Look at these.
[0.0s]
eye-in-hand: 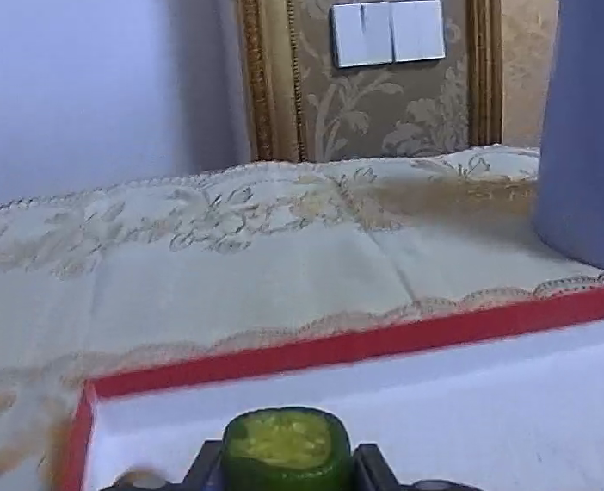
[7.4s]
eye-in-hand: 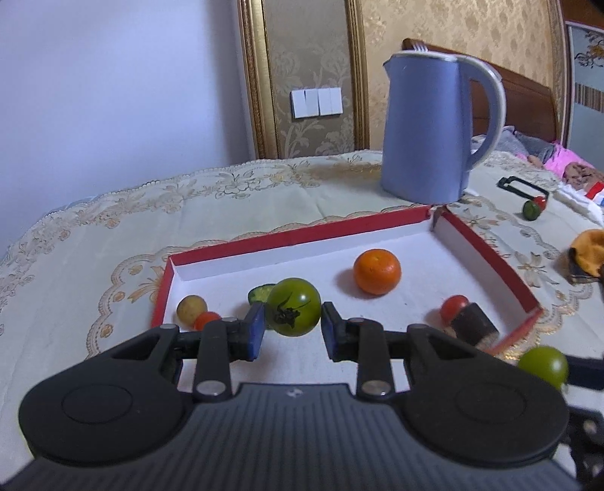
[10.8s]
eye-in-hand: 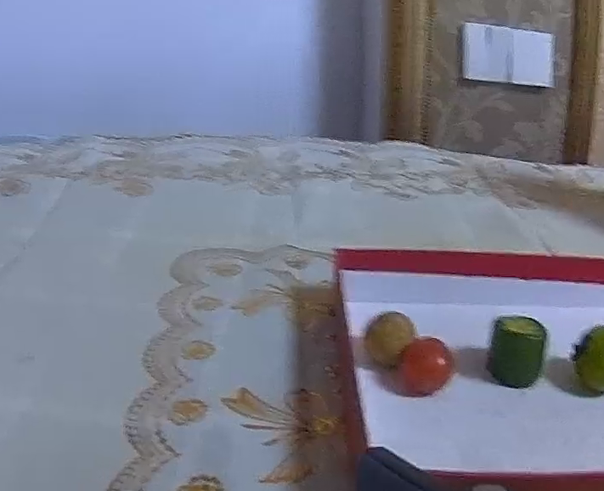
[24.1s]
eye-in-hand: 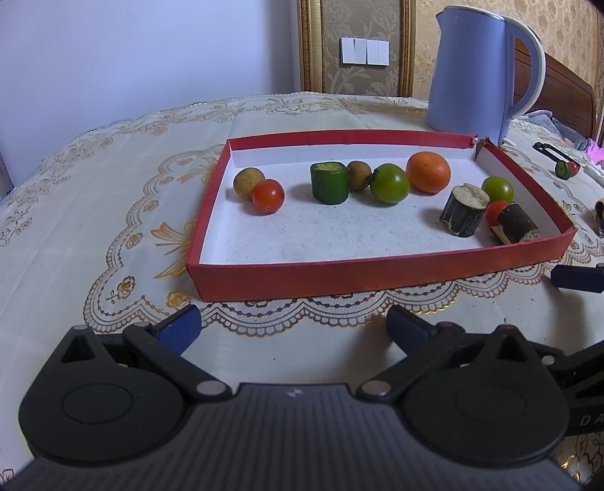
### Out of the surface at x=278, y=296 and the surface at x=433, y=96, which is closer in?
surface at x=278, y=296

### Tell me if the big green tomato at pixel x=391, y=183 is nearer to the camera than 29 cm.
yes

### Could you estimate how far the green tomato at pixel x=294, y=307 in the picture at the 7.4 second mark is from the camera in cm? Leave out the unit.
13.9

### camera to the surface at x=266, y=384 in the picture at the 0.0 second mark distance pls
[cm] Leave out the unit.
30.3

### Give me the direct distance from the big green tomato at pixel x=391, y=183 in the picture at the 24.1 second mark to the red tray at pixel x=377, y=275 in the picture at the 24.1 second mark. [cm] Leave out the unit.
9.7

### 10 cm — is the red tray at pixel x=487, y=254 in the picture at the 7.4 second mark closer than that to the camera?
no

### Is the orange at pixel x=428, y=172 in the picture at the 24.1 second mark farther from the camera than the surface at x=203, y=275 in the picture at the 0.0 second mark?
no

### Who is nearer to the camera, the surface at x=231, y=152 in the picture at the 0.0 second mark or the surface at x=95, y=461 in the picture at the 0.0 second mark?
surface at x=95, y=461 in the picture at the 0.0 second mark

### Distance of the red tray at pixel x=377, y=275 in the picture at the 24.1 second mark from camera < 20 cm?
yes

